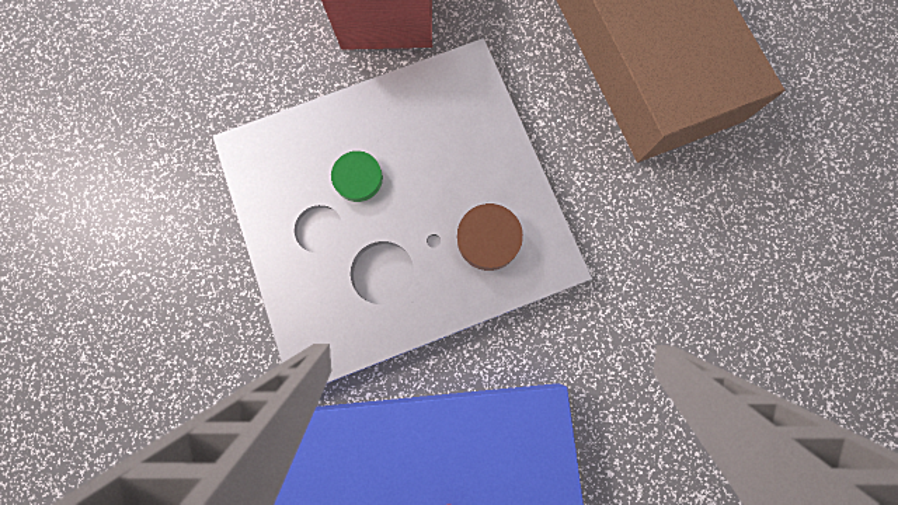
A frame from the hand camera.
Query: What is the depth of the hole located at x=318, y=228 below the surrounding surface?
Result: ~5 millimetres
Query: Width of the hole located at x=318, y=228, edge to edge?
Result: ~31 millimetres
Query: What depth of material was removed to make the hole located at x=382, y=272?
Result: ~9 millimetres
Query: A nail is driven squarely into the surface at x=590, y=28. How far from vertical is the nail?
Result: ~90°
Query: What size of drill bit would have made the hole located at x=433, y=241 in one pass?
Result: ~9 millimetres
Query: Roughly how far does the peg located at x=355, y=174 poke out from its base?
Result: ~7 millimetres
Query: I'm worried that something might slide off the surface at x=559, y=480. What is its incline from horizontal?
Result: ~0°
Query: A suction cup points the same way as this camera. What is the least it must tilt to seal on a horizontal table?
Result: ~11°
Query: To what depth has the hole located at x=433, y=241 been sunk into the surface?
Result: ~4 millimetres
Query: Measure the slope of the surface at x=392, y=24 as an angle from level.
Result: ~90°
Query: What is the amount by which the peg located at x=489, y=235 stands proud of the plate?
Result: ~13 millimetres
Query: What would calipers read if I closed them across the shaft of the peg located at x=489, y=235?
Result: ~40 millimetres
